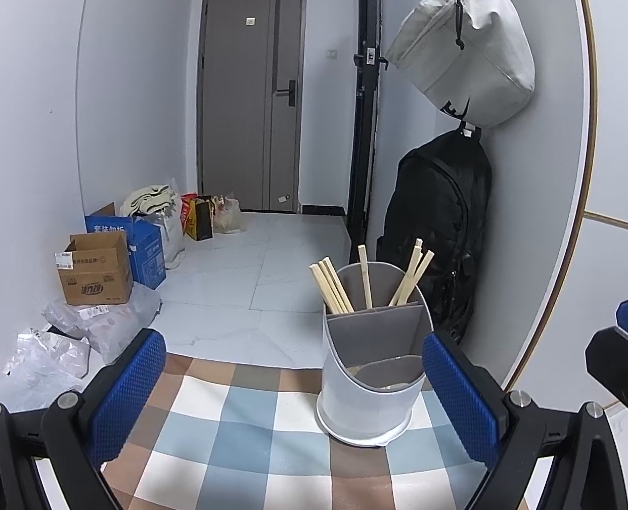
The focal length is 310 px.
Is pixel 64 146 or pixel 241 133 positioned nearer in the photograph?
pixel 64 146

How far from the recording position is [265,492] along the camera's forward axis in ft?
0.77

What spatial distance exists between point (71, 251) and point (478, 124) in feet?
3.87

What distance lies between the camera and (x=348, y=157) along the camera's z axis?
2392 millimetres

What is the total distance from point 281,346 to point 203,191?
1.86m

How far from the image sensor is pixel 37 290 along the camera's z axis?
0.75 meters

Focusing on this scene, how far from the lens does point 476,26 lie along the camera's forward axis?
0.29 meters

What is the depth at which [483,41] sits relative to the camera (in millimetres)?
308

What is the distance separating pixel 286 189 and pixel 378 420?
2.36m

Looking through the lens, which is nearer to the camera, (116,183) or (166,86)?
(116,183)

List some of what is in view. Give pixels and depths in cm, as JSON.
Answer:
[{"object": "light grey bag", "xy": [470, 55], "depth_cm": 33.1}, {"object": "black backpack", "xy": [440, 227], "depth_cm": 46.1}, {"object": "holder", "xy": [369, 388], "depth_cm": 25.1}, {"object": "cloth", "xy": [242, 449], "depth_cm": 27.9}]

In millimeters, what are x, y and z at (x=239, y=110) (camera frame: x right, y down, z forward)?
(-573, -1144, 2227)

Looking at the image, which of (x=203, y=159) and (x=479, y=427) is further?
(x=203, y=159)

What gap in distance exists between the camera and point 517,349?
0.40m

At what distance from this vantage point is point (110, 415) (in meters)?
0.06

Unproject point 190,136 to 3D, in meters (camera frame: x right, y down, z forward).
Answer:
(-0.975, -0.952, 2.225)

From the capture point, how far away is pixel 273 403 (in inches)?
13.64

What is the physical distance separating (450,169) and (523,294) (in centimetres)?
23.2
